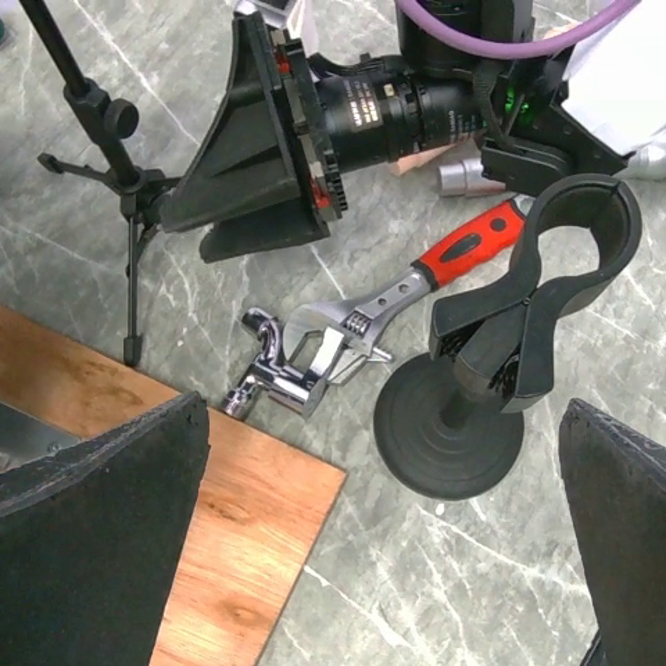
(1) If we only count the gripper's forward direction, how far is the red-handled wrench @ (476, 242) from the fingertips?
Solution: 28.4 cm.
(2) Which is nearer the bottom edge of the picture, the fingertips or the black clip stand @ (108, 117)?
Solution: The fingertips.
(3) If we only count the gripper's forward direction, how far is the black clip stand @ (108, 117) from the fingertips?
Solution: 23.7 cm.
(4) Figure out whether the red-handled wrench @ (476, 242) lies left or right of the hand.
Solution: Right.
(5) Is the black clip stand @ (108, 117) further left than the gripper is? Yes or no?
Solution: Yes.
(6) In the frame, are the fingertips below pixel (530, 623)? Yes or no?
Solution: No.
